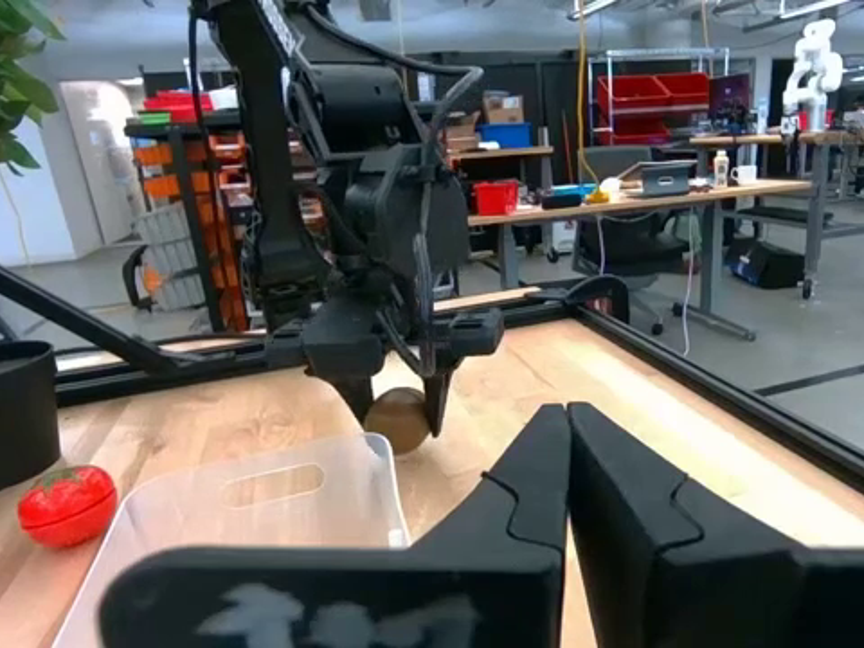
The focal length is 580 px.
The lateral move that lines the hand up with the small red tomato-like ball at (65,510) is 30.2 centimeters left.
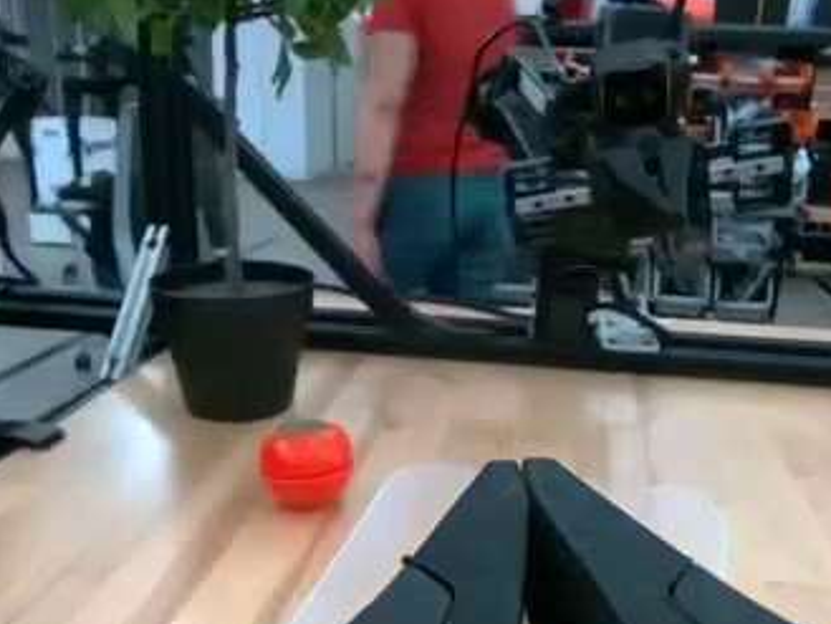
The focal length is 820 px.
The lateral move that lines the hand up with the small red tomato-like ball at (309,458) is 8.5 centimeters left.
